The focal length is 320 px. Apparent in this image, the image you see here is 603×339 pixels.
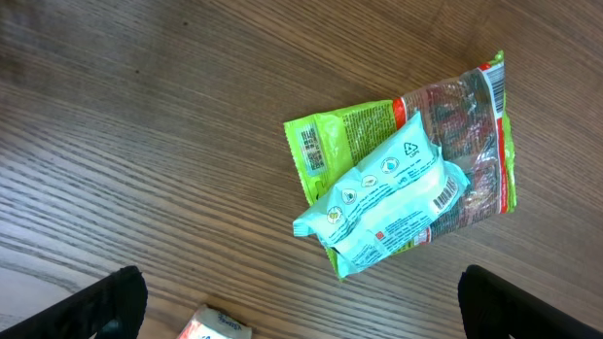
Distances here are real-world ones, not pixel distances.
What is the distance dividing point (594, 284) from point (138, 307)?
45.6 cm

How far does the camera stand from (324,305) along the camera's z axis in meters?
0.289

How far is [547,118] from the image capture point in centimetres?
27.6

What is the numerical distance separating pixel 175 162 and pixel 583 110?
35.4cm

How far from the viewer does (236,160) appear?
24.1 centimetres

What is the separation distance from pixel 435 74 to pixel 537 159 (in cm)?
13.5

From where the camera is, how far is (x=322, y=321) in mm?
293

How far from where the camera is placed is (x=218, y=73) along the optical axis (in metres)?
0.222

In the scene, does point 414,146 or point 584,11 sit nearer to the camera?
point 414,146

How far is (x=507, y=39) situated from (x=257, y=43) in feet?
0.655

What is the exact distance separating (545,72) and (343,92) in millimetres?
178

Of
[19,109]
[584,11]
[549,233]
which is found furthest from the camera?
[549,233]

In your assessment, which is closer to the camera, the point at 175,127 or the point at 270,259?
the point at 175,127

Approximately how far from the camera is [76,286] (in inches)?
9.70

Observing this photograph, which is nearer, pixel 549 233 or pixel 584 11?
pixel 584 11

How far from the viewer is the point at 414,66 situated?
0.244m

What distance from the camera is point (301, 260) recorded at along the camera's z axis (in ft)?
0.893

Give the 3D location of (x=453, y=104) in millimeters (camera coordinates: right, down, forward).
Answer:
(113, -48, 233)

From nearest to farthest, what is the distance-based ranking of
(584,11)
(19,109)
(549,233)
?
(19,109) < (584,11) < (549,233)

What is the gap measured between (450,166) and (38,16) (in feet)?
0.974

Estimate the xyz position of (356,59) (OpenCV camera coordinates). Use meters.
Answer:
(0.041, -0.082, 0.235)

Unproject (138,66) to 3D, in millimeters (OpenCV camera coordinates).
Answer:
(-110, -69, 213)

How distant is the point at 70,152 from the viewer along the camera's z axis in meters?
0.220
